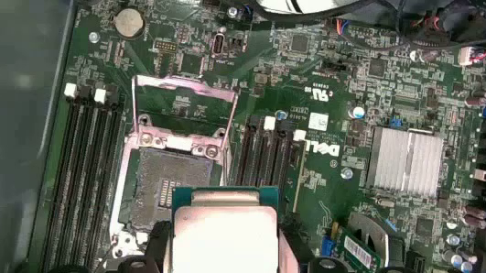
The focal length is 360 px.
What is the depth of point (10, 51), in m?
0.207
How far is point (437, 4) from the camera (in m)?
0.265
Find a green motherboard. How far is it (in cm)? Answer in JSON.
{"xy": [311, 106], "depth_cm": 26.2}
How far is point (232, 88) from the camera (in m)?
0.262
